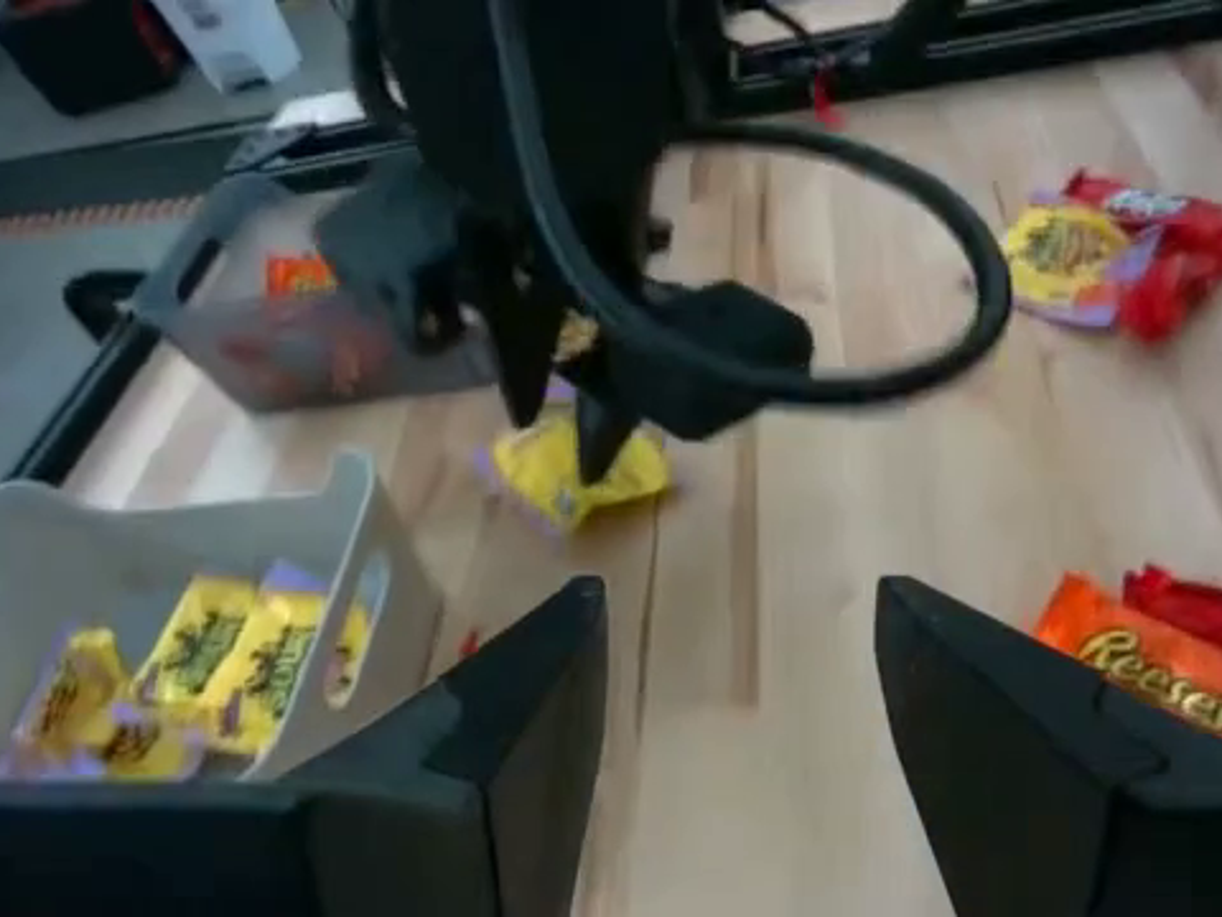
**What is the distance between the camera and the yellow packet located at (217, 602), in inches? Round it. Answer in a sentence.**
From where the picture was taken, the yellow packet located at (217, 602) is about 14 in away.

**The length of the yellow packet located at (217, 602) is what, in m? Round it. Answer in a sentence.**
Tip to tip, the yellow packet located at (217, 602) measures about 0.06 m.

